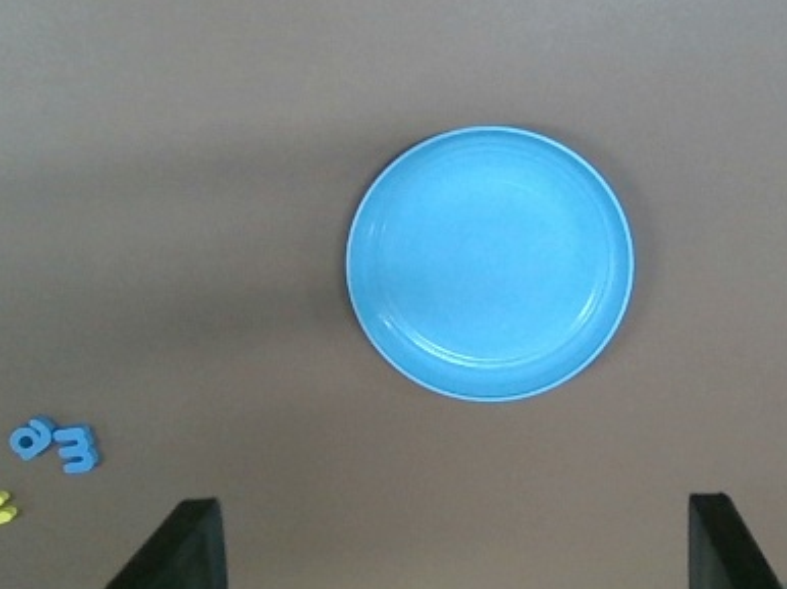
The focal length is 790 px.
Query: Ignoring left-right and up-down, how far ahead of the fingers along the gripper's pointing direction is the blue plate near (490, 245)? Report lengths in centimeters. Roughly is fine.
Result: 40 cm in the pointing direction.
